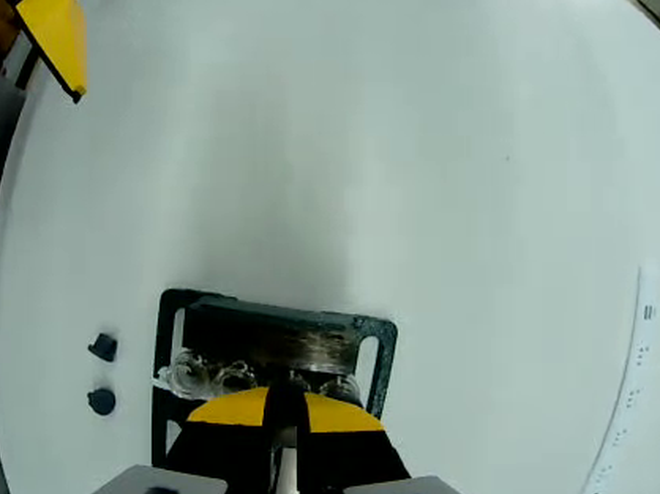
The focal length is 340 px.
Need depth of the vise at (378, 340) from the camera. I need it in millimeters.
It's about 185mm away.
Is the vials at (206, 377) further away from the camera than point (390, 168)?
Nope
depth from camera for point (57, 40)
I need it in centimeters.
6cm or so.
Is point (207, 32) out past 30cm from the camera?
Nope
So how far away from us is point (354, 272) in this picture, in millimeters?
It's roughly 191mm from the lens.
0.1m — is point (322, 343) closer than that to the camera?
Nope
